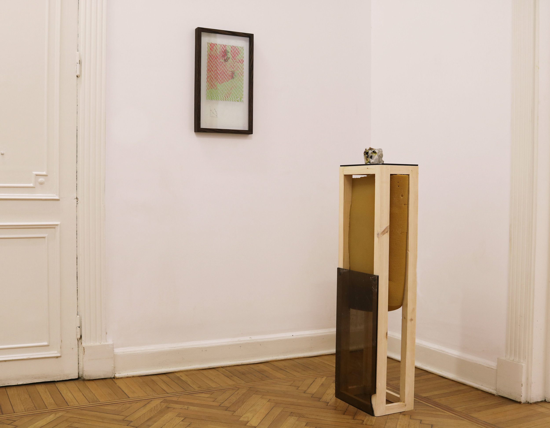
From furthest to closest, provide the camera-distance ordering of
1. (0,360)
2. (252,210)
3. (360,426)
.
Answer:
(252,210) > (0,360) > (360,426)

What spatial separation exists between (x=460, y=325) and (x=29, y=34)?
249 centimetres

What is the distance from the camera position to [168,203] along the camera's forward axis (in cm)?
245

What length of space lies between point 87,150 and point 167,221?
0.52m

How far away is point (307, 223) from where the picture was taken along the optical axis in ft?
9.01

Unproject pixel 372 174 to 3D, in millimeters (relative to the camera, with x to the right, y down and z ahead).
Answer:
(405, -163, 1955)

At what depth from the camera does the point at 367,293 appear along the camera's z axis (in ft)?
6.36

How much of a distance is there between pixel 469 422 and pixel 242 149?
168cm

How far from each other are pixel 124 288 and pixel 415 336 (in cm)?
151

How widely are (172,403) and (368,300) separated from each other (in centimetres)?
95

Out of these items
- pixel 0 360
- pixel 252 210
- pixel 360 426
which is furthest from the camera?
pixel 252 210

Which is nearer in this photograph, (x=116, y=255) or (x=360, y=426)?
(x=360, y=426)

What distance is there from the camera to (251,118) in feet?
8.46

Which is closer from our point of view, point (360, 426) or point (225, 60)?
point (360, 426)

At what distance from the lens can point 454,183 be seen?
239cm

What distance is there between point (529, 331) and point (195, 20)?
220cm

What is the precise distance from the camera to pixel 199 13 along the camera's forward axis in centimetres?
249

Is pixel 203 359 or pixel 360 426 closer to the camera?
pixel 360 426

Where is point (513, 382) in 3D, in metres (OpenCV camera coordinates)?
(1.05, 0.74, 2.07)

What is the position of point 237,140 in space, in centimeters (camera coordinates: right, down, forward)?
(-20, -40, 259)

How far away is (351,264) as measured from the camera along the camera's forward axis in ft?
6.82

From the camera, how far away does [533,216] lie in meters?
2.03

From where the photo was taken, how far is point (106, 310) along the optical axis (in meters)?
2.34
